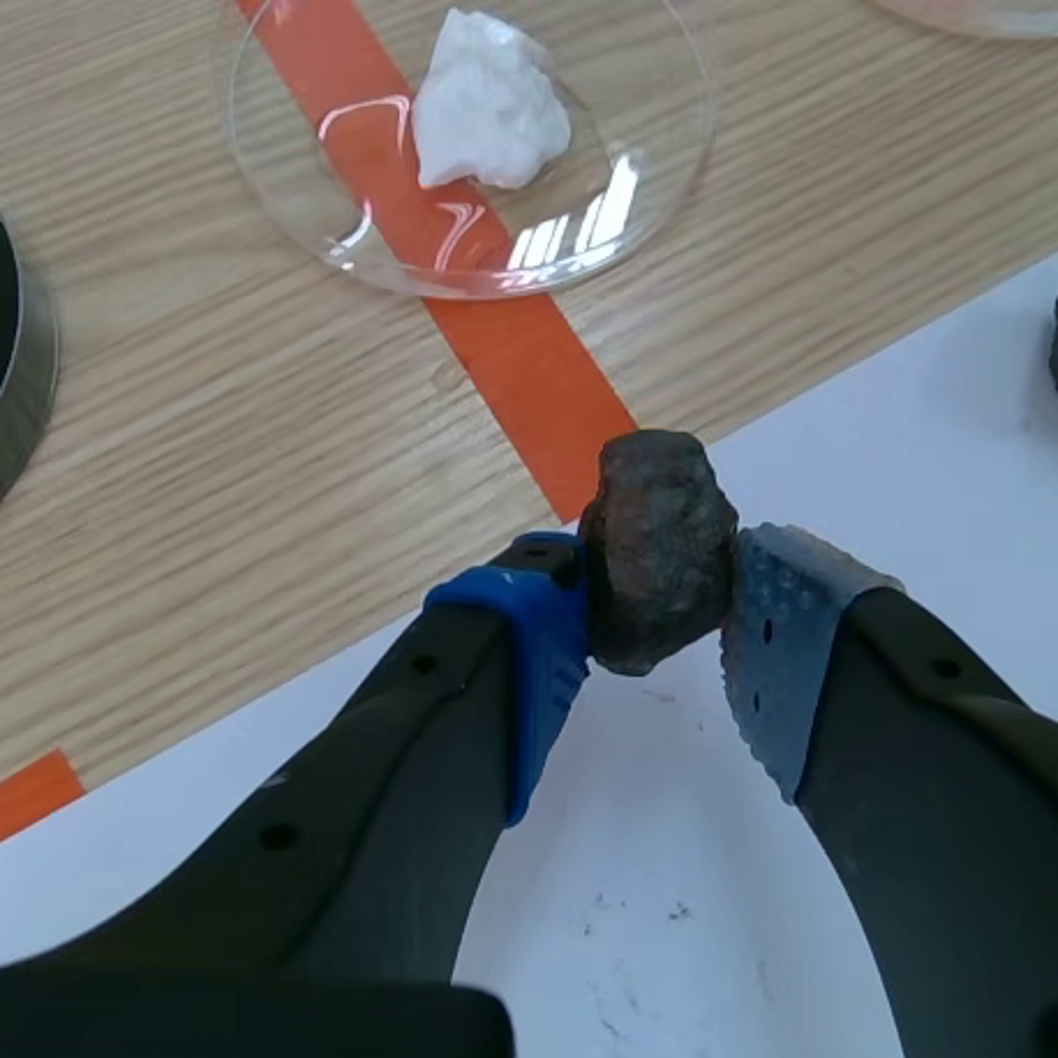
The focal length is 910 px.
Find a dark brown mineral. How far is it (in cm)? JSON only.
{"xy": [654, 550], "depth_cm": 12.0}
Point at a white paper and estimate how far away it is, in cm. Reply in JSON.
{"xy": [1031, 599], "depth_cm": 14.8}
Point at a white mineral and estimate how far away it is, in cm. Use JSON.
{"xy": [486, 98], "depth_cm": 15.4}
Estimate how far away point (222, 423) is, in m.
0.15
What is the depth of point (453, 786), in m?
0.10
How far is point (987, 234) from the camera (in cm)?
16.9
